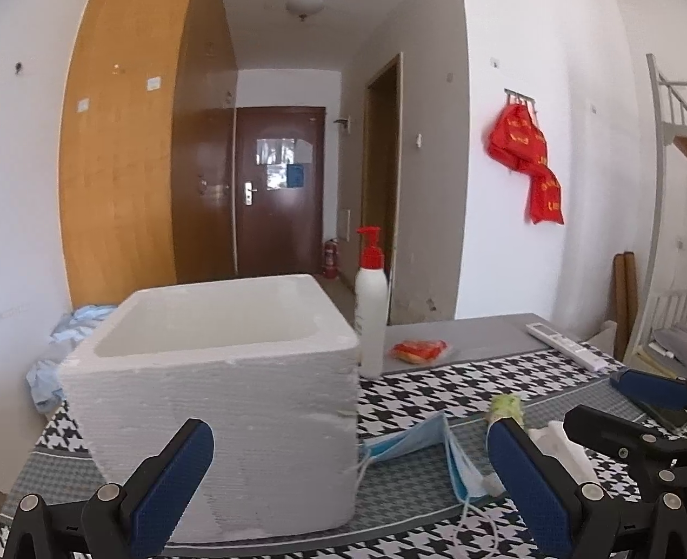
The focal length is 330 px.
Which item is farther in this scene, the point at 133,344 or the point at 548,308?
the point at 548,308

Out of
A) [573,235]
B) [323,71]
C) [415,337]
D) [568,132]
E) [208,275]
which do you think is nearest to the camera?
[415,337]

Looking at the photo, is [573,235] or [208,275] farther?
[208,275]

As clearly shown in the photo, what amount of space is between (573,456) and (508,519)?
100 millimetres

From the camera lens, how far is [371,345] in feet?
1.37

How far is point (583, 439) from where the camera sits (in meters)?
0.11

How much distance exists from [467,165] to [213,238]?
175.4 centimetres

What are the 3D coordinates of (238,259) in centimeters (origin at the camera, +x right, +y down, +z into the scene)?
(-120.5, -24.9, 371.4)

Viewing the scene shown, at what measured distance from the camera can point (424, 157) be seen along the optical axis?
5.709 ft

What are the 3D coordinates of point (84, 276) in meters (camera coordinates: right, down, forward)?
(-1.165, -0.060, 1.166)

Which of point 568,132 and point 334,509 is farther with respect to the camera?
point 568,132

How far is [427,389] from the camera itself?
0.40m

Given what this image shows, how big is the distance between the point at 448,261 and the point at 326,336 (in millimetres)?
1479

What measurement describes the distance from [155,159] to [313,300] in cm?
127.6

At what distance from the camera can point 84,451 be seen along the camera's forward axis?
0.24m

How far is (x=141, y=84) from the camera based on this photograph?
3.386 ft

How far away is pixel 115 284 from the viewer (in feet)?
4.00

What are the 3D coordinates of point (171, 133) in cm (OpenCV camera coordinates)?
(-68.9, -61.4, 113.2)

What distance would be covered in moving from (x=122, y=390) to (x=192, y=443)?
8.4 cm

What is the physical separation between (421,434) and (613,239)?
88.10 inches

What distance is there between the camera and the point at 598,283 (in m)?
1.71

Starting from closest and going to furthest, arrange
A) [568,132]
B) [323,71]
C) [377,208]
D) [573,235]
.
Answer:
[568,132] → [573,235] → [377,208] → [323,71]

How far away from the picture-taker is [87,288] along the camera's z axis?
118.3 centimetres
